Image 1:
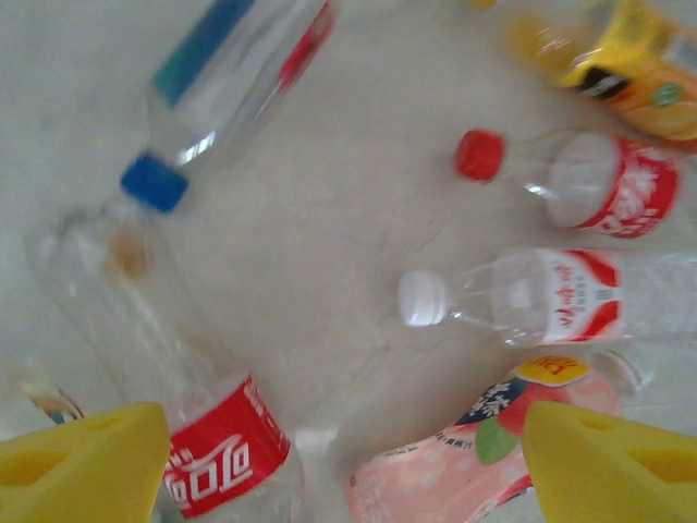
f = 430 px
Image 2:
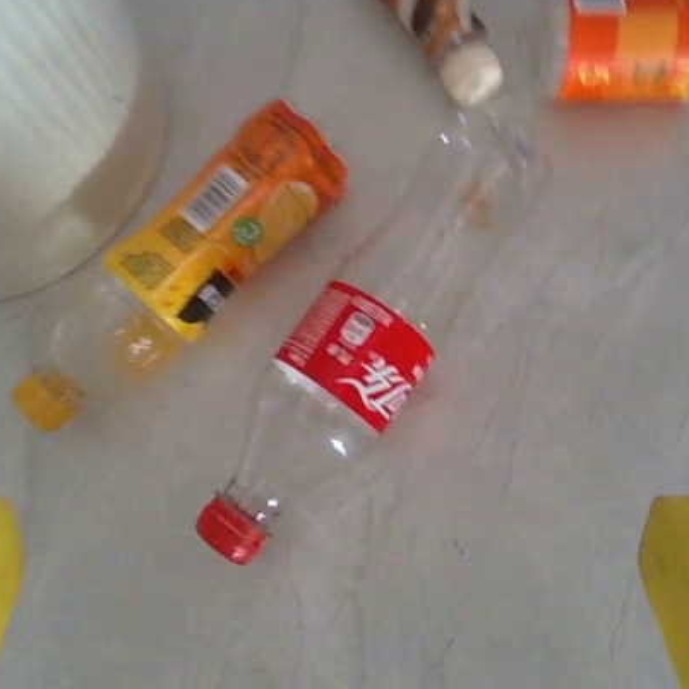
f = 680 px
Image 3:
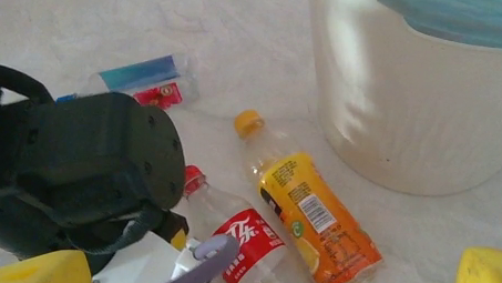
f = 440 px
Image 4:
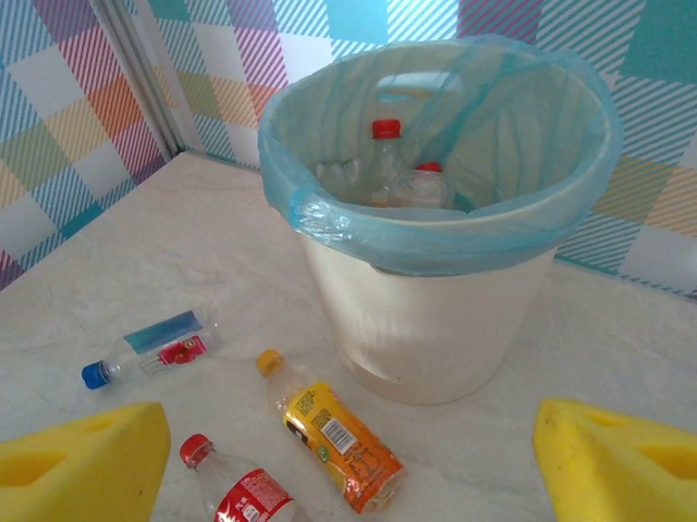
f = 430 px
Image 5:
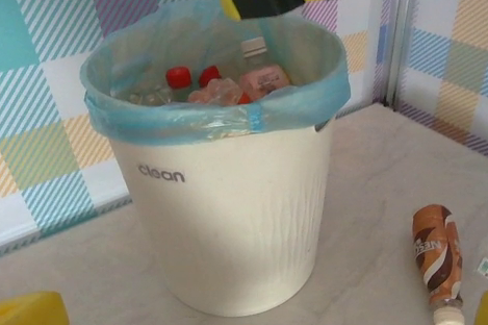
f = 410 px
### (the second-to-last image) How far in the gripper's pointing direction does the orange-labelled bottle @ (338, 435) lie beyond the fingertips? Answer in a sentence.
The approach depth from the fingertips to the orange-labelled bottle @ (338, 435) is about 0.226 meters.

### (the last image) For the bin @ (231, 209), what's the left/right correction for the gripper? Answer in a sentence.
Lining my fingers up with the bin @ (231, 209) takes a sideways move of 0.035 meters left.

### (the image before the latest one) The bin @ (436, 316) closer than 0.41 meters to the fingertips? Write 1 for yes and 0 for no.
1

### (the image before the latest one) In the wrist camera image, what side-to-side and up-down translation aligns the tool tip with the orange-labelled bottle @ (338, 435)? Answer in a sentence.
The sideways and vertical offset from the gripper's axis to the orange-labelled bottle @ (338, 435) is 0.008 meters left and 0.257 meters down.

